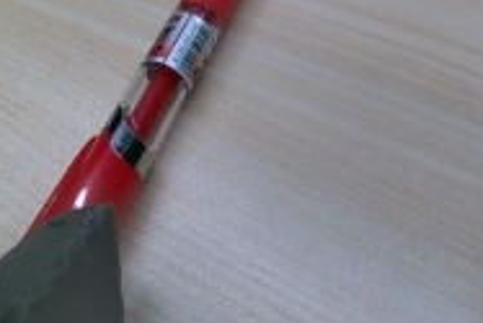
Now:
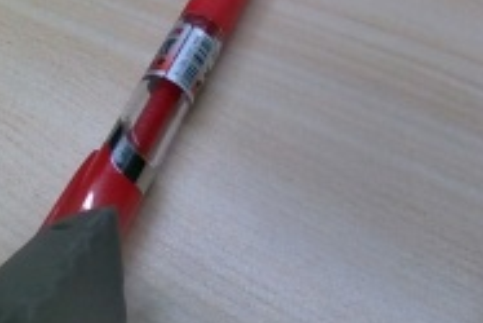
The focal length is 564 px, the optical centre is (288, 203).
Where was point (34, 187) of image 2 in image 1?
[33, 172]
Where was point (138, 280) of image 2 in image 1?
[136, 263]
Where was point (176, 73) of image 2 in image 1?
[175, 60]
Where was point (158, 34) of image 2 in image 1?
[157, 22]
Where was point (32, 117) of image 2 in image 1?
[31, 104]
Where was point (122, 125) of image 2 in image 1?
[121, 110]
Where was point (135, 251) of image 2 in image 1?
[133, 235]
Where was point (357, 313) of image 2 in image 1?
[354, 296]
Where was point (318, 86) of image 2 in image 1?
[315, 74]
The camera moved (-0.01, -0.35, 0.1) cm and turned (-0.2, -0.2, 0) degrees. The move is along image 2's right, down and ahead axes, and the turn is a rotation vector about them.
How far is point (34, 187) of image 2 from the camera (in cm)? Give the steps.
Match in image 1: (33, 172)
Lens distortion: small
With the camera's turn undone = (33, 172) rotated by (0.2, 0.2, 0) degrees = (35, 170)
Parallax in y = 170 - 187 = -17 px
Pixels from centre = 170 - 203 = -33 px
Depth = (focal length × move down - pixels from centre × move ahead) / parallax = (564 × (-0.35) - (-33) × 0.1) / (-17) = (-197.4 - (-3.3)) / (-17) = -194.1 / (-17) = 11.4 cm
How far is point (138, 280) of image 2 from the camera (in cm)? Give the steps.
Match in image 1: (136, 263)
Lens distortion: small
With the camera's turn undone = (136, 263) rotated by (0.2, 0.2, 0) degrees = (138, 261)
Parallax in y = 261 - 280 = -19 px
Pixels from centre = 261 - 203 = 58 px
Depth = (focal length × move down - pixels from centre × move ahead) / parallax = (564 × (-0.35) - 58 × 0.1) / (-19) = (-197.4 - 5.8) / (-19) = -203.2 / (-19) = 10.7 cm
